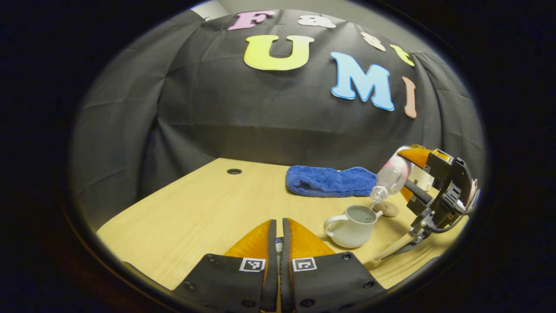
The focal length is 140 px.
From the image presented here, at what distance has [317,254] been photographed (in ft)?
0.239

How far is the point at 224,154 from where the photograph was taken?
2.158ft

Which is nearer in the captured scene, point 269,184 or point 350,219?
point 350,219

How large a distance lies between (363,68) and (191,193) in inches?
38.19

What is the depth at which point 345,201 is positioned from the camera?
36.5 cm

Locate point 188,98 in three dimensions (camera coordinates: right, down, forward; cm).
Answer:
(-43.4, -33.3, 50.3)

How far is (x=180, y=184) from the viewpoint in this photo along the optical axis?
0.351m

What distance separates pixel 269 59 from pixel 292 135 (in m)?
0.435

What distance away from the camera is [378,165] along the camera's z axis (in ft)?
2.014

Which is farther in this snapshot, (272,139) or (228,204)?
(272,139)

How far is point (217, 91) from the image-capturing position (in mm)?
515

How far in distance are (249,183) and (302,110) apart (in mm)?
412

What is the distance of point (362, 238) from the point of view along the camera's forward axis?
0.165 metres

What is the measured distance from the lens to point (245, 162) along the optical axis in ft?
2.146

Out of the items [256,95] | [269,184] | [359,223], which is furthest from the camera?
[256,95]

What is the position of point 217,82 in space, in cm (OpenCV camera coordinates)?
(-28.0, -40.4, 49.9)

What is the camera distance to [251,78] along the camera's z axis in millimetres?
516

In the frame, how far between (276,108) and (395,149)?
694 mm

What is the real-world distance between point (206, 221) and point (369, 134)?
2.453 feet

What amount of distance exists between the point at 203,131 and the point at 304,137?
0.475 metres

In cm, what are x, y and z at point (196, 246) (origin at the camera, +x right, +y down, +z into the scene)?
(-13.5, 16.2, 15.7)

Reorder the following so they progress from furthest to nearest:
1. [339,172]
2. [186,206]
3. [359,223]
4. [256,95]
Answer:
[256,95] → [339,172] → [186,206] → [359,223]

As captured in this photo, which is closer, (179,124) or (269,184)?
(269,184)
